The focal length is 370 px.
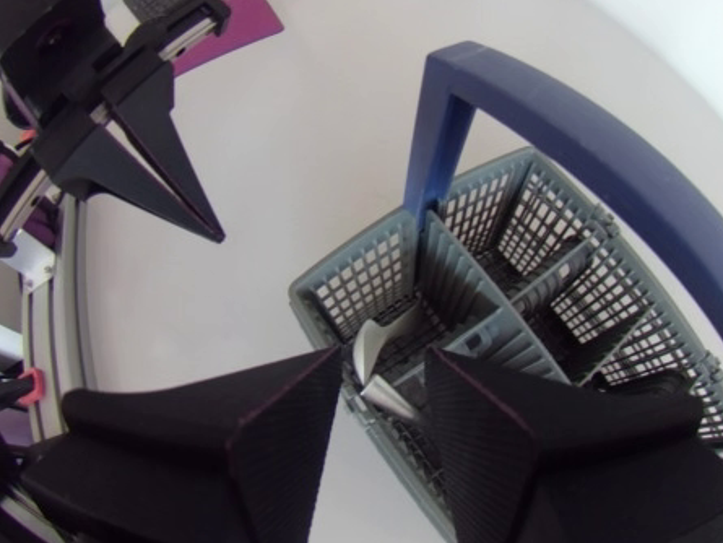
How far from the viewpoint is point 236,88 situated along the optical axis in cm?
40.2

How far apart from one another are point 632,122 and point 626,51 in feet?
0.662

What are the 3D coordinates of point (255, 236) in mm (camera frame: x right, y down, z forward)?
(-92, -30, 311)

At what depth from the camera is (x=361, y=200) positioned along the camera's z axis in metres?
0.315

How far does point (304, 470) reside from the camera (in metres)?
0.073

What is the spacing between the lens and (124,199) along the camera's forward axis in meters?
0.127

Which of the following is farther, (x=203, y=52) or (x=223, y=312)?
(x=203, y=52)

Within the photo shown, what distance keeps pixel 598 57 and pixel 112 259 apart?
0.669m

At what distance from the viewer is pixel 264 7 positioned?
0.491 metres

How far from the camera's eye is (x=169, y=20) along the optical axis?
12.8 cm

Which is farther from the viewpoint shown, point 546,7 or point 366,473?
point 546,7

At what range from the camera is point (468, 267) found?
0.517 feet

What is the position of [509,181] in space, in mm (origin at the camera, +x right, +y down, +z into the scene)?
(83, -51, 193)

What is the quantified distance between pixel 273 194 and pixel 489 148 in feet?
0.685

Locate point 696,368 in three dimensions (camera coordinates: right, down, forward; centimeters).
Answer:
(18.1, 5.6, 13.4)

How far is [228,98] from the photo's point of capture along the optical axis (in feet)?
1.295

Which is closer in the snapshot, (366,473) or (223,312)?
(366,473)

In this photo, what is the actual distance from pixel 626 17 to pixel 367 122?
55.8 cm

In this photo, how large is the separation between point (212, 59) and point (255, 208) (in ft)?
0.988

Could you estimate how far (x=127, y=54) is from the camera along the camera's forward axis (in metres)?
0.114

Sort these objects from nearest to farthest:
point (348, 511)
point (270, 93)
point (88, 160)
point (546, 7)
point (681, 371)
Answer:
point (88, 160) < point (681, 371) < point (348, 511) < point (270, 93) < point (546, 7)

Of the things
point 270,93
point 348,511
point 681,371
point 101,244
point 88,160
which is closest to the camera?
point 88,160

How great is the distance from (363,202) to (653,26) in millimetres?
609
